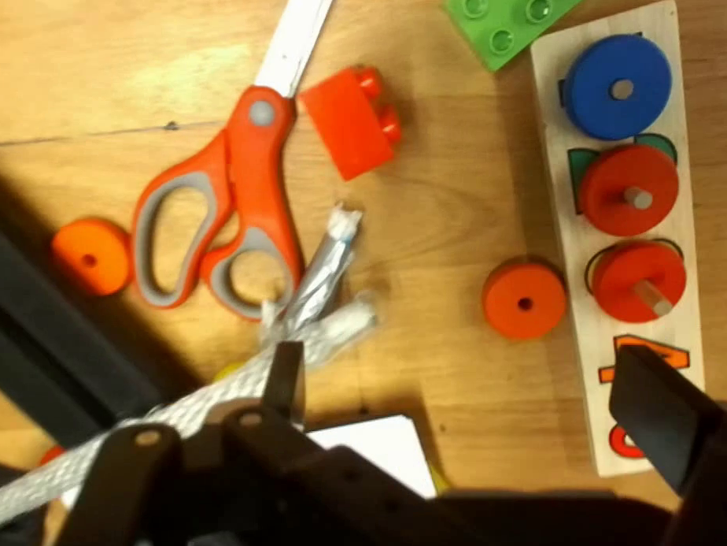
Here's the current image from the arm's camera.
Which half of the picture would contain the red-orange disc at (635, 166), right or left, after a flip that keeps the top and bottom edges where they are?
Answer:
Left
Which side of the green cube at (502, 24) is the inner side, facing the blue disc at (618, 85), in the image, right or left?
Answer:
Right
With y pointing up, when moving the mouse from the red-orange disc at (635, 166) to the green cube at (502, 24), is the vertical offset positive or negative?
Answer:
Positive
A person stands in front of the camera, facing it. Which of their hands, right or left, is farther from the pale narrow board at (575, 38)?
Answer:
Right
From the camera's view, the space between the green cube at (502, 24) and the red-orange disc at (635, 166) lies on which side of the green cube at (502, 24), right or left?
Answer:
Right
